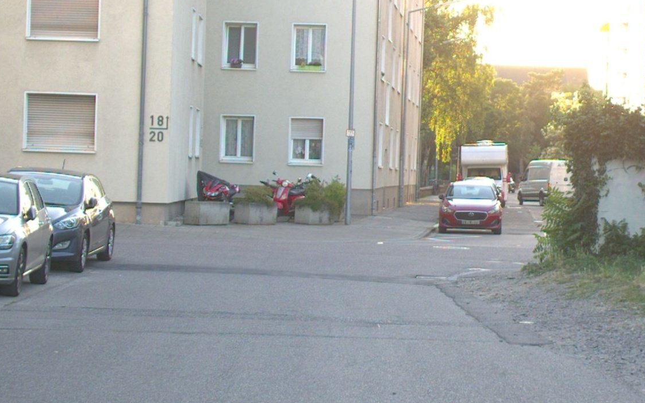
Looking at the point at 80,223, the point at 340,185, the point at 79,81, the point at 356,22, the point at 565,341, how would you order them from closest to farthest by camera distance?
the point at 565,341 → the point at 80,223 → the point at 79,81 → the point at 340,185 → the point at 356,22

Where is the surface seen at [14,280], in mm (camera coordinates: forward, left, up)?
(23615, 3661, -932)

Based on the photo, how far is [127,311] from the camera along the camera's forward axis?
22005 millimetres

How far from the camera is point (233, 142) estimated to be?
65899 mm

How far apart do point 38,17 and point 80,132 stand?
3002mm

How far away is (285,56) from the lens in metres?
65.6

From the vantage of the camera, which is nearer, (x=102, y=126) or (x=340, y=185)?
(x=102, y=126)

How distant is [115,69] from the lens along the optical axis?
4916cm

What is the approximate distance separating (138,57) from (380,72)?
689 inches

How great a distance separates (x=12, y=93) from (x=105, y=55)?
8.15 ft

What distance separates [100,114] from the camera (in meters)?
49.5

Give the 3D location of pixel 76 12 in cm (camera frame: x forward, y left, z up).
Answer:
(4943, 614, 468)

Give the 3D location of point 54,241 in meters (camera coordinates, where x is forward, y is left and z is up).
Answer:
(25.21, 3.40, -0.51)

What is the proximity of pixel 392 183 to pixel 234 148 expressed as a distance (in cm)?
540

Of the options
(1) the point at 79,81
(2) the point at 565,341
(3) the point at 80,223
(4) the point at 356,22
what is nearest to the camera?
(2) the point at 565,341

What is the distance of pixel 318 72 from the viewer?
65.6m

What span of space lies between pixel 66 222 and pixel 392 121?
131 feet

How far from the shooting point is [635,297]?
23.6m

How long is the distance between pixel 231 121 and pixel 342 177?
4.14 m

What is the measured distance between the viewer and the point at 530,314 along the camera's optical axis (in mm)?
23309

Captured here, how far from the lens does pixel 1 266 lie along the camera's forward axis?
77.4 ft

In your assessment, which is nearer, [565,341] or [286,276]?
[565,341]

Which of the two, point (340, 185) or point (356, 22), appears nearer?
point (340, 185)
